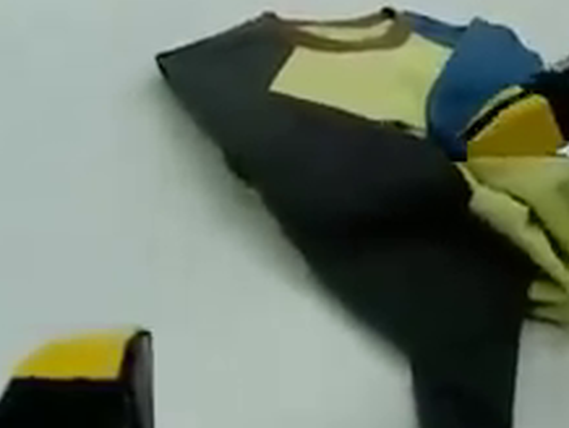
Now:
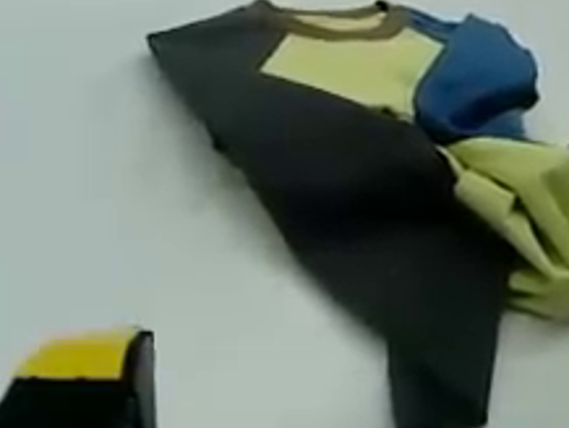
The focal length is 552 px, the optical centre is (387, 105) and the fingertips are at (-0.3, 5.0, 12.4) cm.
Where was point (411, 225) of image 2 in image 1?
[428, 241]
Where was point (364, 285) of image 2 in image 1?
[385, 303]
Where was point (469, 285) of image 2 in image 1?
[488, 297]
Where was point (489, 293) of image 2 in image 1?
[509, 305]
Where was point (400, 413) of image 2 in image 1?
out of view
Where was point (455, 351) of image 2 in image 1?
[476, 362]
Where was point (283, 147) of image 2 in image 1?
[297, 166]
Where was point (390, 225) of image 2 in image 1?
[407, 241]
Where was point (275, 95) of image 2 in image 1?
[286, 113]
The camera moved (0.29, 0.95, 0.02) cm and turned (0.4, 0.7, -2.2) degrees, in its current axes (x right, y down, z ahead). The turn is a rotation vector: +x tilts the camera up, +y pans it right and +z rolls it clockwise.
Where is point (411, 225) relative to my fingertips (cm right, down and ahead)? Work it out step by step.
Same point in image 1: (428, 241)
Lens distortion: small
Without the rotation = (428, 241) rotated by (-0.4, -0.7, 2.2) degrees = (416, 246)
Disparity in y = 246 - 225 = 21 px
Pixels from centre = 246 - 105 = 141 px
Depth = (focal length * move down - pixels from centre * move ahead) / disparity = (552 * 0.95 - 141 * 0.02) / 21 = (524.4 - 2.82) / 21 = 521.58 / 21 = 24.8 cm
Right of the camera = (x - centre x) * depth / focal length = (411 - 387) * 24.8 / 552 = 1.1 cm
Down from the camera = (y - centre y) * depth / focal length = (225 - 105) * 24.8 / 552 = 5.4 cm
From the fingertips = (right, down, depth) - fingertips = (1.1, 5.4, 24.8) - (-0.3, 5.0, 12.4) = (1.4, 0.4, 12.4) cm
Between the fingers? no
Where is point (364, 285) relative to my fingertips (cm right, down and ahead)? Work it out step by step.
Same point in image 1: (385, 303)
Lens distortion: too large to triangulate
Depth ≈ 22.7 cm
Right of the camera ≈ -1.0 cm
Down from the camera ≈ 7.7 cm
From the fingertips = (right, down, depth) - fingertips = (-1.0, 7.7, 22.7) - (-0.3, 5.0, 12.4) = (-0.7, 2.7, 10.3) cm
Between the fingers? no
